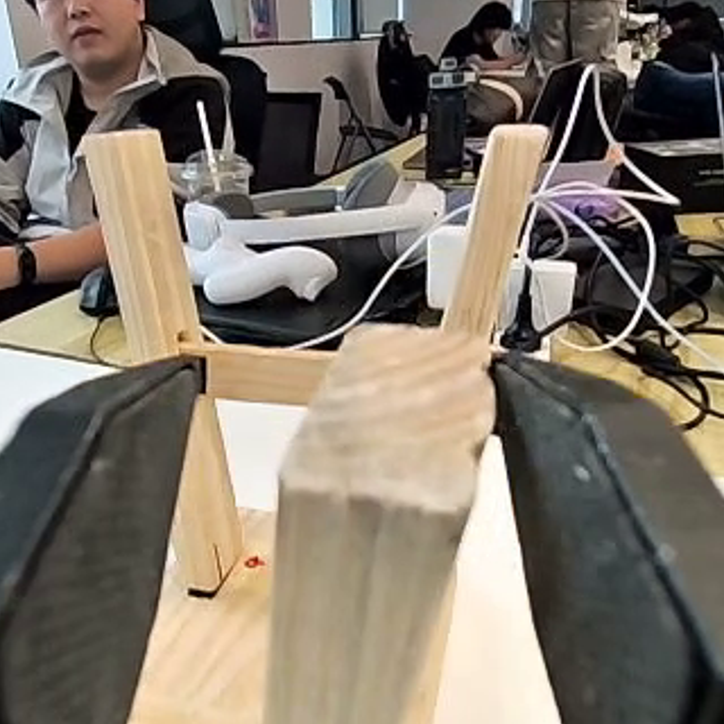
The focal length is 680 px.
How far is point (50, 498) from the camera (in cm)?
6.3
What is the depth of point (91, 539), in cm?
6.8
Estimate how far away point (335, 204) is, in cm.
89.7
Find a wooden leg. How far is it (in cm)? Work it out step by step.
Location: (376, 494)
Endpoints: (276, 561), (440, 603)
Size in pixels = √((440 - 276)² + (603 - 561)²) = 169 px
Actual size ≈ 2.3 cm
Depth = focal length · actual size / size in pixels = 680 · 2.3 / 169 = 9.3 cm
